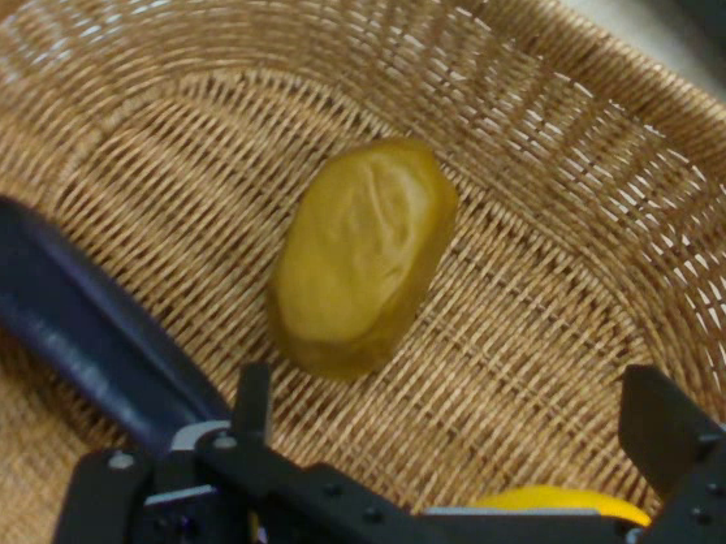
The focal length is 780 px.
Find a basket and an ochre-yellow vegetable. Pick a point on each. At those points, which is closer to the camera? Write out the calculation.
Basket: pixel (217, 35), depth ≈ 34.3 cm
Ochre-yellow vegetable: pixel (366, 259), depth ≈ 26.4 cm
Depths: 26.4 < 34.3
Closer to the camera: ochre-yellow vegetable
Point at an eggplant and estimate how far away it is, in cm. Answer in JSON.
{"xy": [64, 310], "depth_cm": 28.8}
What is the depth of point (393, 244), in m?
0.263
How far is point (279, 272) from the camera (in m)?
0.277
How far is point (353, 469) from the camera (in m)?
0.303
